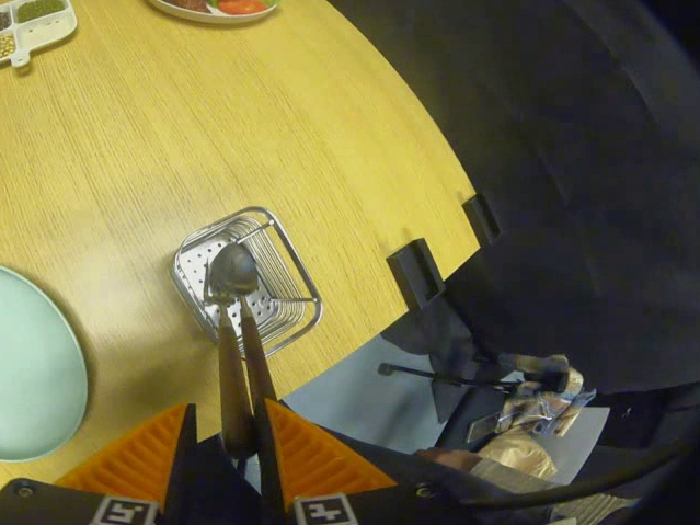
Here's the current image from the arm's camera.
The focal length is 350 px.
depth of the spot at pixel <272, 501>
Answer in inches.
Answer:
2.9 in
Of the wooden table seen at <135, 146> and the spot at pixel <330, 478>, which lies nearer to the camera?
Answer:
The spot at pixel <330, 478>
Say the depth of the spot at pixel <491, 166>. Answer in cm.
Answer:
52.7 cm
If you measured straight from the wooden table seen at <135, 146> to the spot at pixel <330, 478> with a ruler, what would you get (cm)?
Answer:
34.7 cm
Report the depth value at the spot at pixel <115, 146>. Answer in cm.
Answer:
26.8 cm
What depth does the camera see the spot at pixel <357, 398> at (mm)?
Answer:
1345 mm
